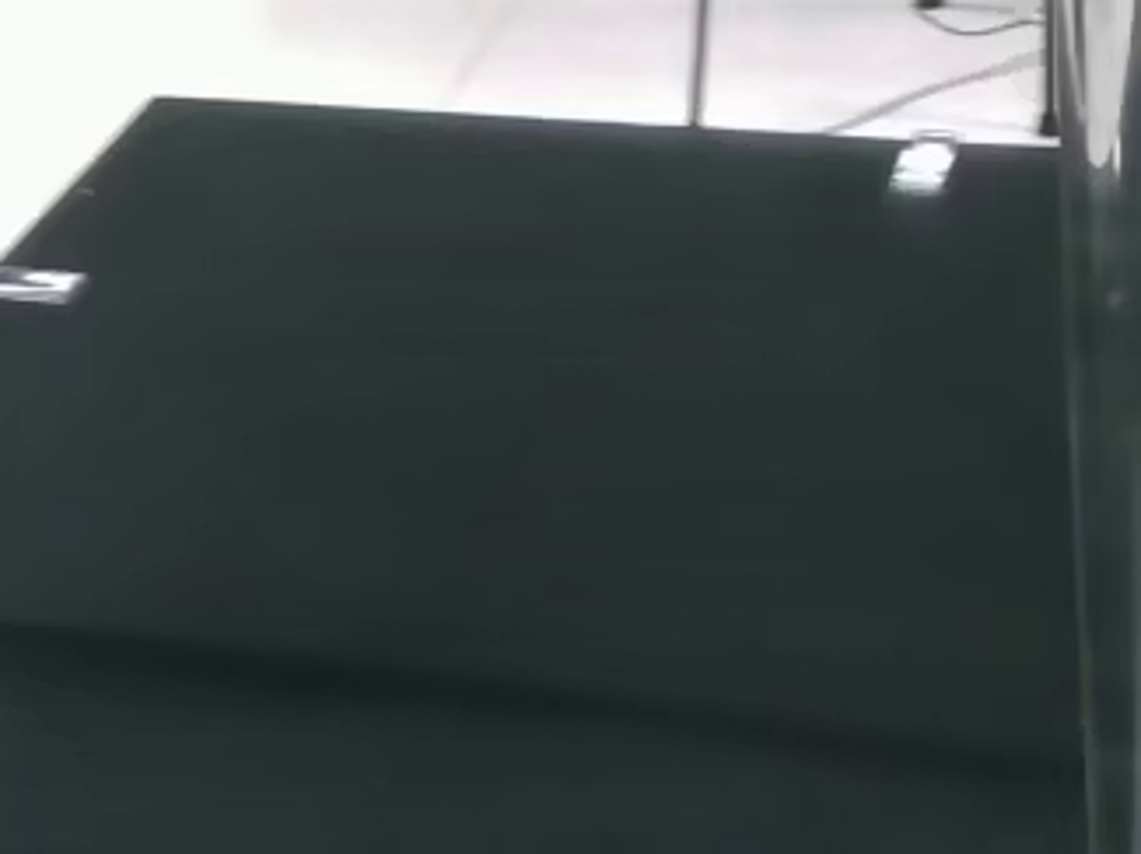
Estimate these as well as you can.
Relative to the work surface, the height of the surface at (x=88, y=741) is 0.0 centimeters.
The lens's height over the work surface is 43.1 centimeters.
